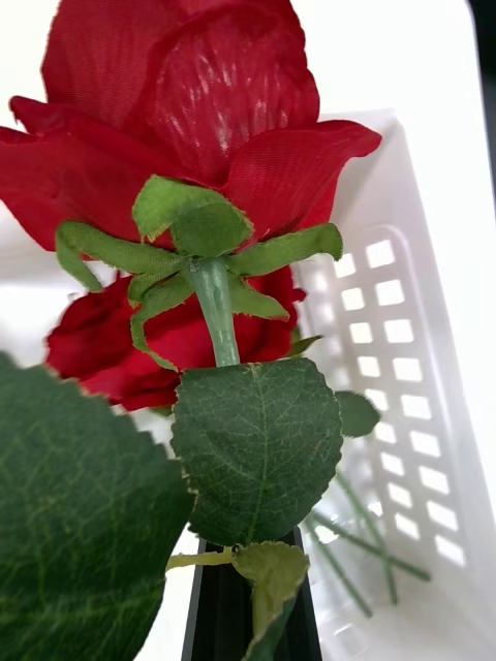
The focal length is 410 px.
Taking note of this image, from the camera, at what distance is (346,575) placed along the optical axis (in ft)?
1.013

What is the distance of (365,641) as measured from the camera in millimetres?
282

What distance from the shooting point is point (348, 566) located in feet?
1.019

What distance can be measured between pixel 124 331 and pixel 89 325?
0.066 feet

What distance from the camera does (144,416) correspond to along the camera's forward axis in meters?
0.266

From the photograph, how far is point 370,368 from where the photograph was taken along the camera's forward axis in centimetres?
29.5

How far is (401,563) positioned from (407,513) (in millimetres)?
50

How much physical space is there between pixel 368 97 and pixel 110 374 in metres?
0.296

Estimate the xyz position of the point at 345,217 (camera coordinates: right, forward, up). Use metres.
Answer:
(0.069, 0.273, 0.077)

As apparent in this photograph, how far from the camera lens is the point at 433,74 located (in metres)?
0.345

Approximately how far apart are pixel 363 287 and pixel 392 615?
23.8cm

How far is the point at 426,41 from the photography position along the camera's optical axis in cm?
34.3

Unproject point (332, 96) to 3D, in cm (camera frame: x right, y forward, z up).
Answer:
(7.1, 31.8, 18.6)

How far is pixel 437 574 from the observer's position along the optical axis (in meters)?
0.285

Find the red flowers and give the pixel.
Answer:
[186,103]
